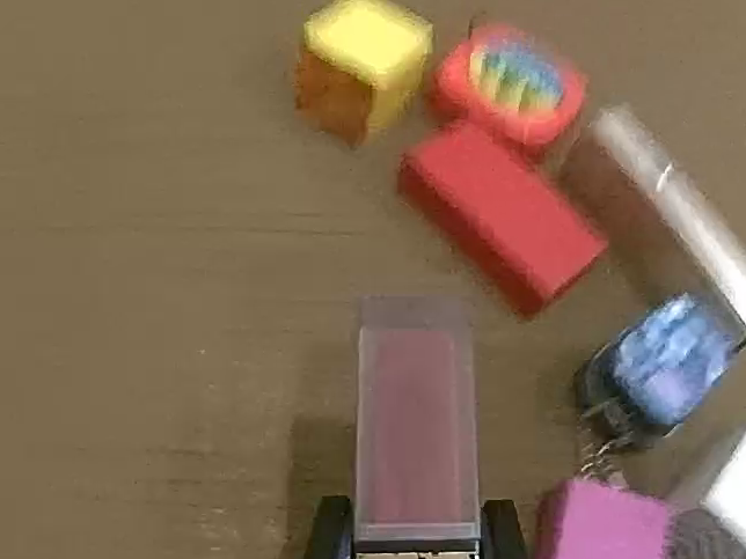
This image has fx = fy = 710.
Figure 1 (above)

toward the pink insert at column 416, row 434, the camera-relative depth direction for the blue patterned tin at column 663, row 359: closer
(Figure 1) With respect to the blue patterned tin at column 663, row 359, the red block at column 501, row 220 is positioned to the left in the frame.
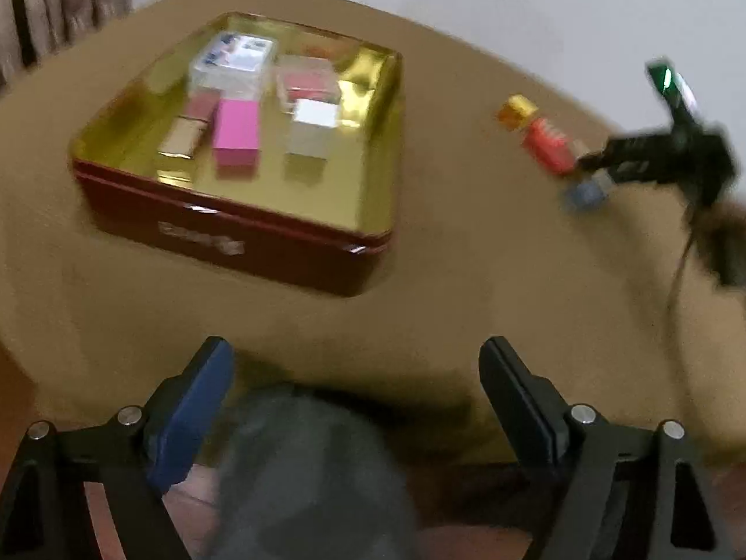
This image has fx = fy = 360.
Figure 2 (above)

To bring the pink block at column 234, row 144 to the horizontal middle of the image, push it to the right.
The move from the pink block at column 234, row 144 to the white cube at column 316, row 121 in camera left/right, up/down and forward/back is 0.055 meters right, 0.020 meters up and 0.017 meters forward.
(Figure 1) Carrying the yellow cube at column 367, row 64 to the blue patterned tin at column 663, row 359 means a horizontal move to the right in the frame.
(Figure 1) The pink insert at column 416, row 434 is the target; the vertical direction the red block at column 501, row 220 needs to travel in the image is down.
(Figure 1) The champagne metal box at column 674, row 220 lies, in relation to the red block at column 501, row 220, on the right side of it in the image.
